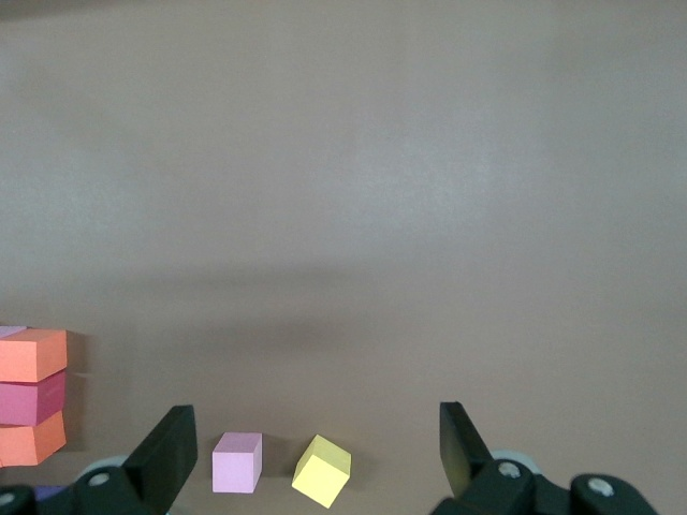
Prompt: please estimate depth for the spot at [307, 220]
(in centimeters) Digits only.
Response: 61.8

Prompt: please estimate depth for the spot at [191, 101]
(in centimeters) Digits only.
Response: 60.5

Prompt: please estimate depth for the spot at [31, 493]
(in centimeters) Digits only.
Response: 10.4

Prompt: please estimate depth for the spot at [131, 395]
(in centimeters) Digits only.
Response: 64.9

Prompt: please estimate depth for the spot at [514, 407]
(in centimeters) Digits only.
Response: 63.4

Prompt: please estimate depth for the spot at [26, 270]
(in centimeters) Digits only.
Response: 63.6

